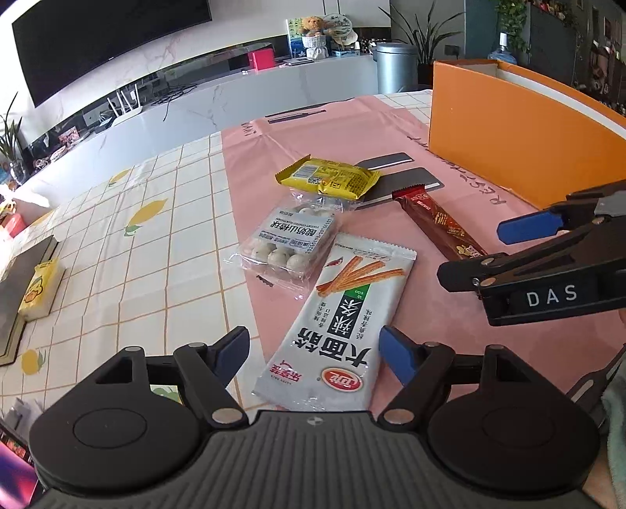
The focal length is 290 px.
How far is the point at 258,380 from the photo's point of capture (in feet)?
0.505

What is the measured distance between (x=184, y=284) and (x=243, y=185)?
0.455 feet

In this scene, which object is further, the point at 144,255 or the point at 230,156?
the point at 230,156

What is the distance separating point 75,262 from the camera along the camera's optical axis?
10.59 inches

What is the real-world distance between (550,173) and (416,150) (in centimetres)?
16.9

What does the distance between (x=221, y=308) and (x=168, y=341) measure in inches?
1.88

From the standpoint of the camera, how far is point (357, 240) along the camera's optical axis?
0.224 metres

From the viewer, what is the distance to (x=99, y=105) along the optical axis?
125.3 cm

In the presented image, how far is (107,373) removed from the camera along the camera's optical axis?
0.225ft

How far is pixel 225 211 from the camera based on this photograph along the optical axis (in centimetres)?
28.5

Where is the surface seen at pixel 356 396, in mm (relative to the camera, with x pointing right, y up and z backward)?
(22, -70, -141)

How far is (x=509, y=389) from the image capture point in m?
0.061

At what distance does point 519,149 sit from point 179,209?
0.369 meters

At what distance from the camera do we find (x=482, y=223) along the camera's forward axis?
0.755 feet

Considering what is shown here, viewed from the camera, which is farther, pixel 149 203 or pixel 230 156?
pixel 230 156

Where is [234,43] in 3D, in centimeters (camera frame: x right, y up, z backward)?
(-47.9, 130.8, -134.7)

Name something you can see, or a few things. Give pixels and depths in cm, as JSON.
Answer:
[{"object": "white stick-snack packet", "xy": [336, 329], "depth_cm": 16.9}]

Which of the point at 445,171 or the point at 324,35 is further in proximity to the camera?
the point at 324,35
